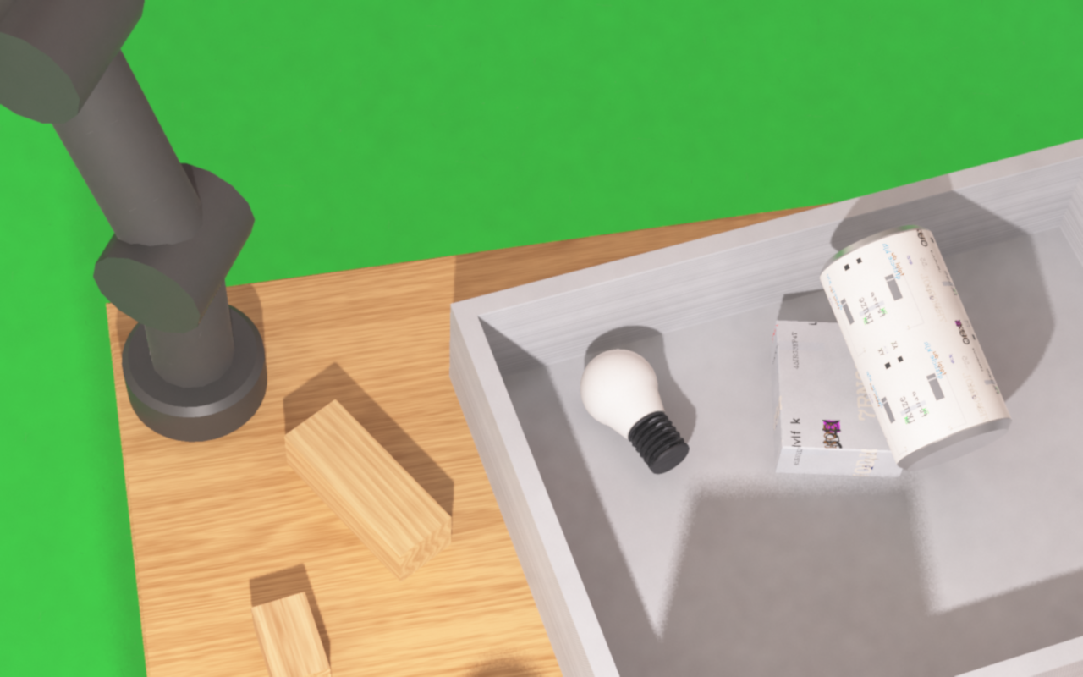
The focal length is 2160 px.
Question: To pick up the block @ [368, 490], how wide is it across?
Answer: 1.7 in

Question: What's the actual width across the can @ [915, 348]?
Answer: 2.5 in

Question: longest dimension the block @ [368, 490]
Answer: 4.1 in

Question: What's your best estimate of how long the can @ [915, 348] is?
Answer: 5.1 in

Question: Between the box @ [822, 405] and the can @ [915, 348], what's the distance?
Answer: 3.1 in

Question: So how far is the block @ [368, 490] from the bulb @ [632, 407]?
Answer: 6.0 in

